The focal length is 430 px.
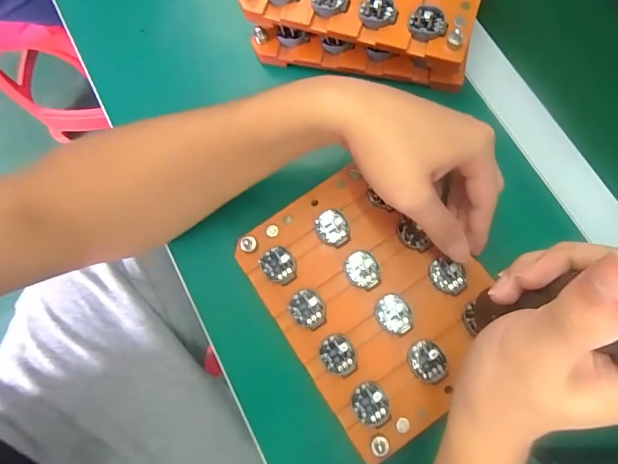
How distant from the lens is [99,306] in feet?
1.489

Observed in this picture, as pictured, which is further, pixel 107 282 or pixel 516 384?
pixel 107 282

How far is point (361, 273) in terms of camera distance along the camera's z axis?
1.040 ft

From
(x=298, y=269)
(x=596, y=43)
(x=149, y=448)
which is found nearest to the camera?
(x=298, y=269)

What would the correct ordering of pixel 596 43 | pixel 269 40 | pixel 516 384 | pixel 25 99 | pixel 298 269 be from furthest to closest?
pixel 25 99
pixel 596 43
pixel 269 40
pixel 298 269
pixel 516 384

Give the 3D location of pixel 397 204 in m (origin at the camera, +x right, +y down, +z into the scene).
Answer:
(0.055, -0.017, 0.258)

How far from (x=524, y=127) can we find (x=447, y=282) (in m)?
0.157

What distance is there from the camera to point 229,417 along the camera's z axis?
17.24 inches

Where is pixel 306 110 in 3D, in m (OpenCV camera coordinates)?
(-0.001, -0.073, 0.254)

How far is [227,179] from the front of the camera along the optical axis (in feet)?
0.954

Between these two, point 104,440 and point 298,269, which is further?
point 104,440

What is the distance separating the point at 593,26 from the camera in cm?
49.6

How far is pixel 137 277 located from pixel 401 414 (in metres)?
0.298

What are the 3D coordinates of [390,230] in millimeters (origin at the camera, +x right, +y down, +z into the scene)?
(63, -1, 324)

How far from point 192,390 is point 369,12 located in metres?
0.384

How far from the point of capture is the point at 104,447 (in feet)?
1.394

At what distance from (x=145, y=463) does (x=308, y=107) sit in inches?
14.28

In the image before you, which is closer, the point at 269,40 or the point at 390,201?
the point at 390,201

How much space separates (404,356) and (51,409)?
0.352 m

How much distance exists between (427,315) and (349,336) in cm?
5.9

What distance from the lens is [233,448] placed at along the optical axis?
0.429 meters

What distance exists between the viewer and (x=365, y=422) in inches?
11.60

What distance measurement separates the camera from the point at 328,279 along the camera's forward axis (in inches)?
12.67
